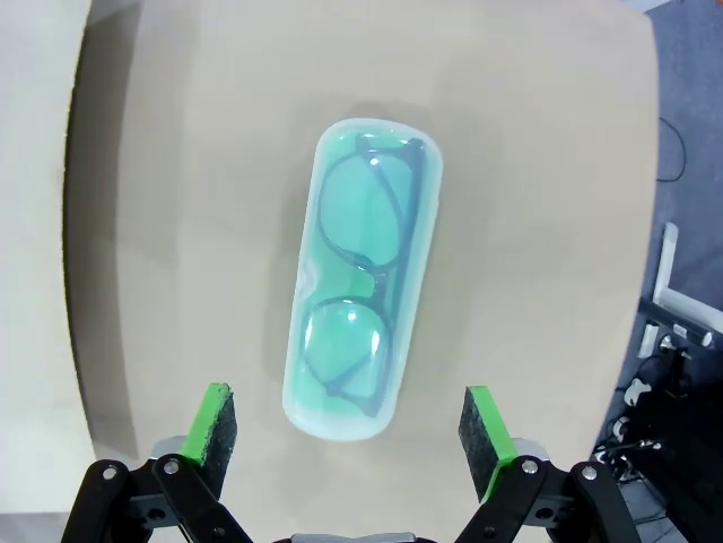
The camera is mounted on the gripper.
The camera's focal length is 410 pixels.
| 3D dist the mint case at <362, 273> to the surface at <638, 256> | 19.9 cm |
| farthest of the surface at <458, 315> and the surface at <331, 191> | the surface at <458, 315> |
| camera-to-surface at <638, 256> distance | 24.5 cm |
| range to the mint case at <362, 273> | 22.1 cm |
| direct distance the surface at <67, 40>–the surface at <78, 74> | 5.3 cm |
| deeper object, the surface at <401, 146> vs the surface at <282, 489> | the surface at <282, 489> |
| direct distance the surface at <458, 315>–the surface at <282, 489> | 17.9 cm |
